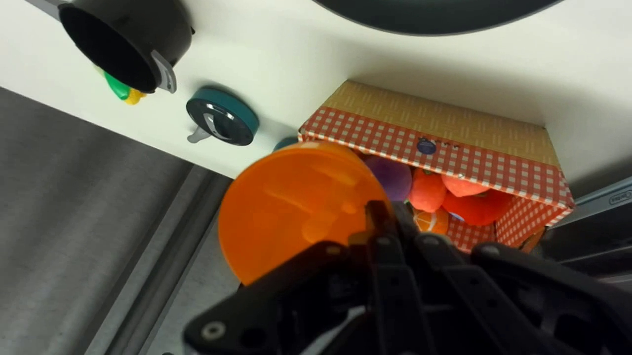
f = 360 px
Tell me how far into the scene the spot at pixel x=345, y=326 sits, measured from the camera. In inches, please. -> 3.6 inches
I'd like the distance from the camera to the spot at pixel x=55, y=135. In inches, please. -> 48.2 inches
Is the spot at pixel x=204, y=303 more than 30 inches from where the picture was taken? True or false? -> true
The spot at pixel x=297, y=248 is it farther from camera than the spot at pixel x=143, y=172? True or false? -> false
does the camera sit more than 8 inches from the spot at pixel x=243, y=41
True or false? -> true
